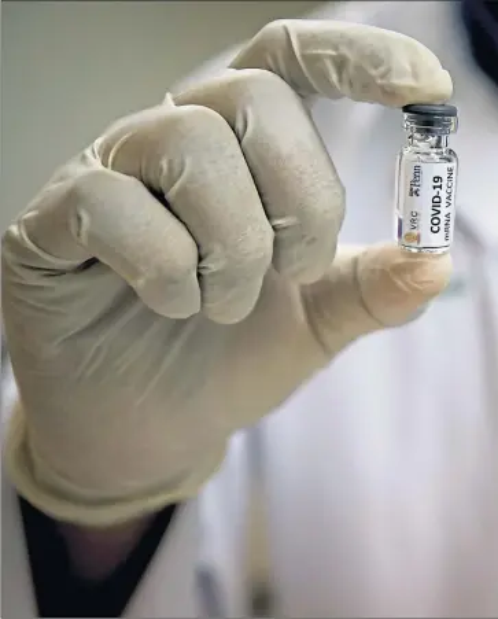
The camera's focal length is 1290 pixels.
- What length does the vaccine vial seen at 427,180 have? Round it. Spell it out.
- four centimetres
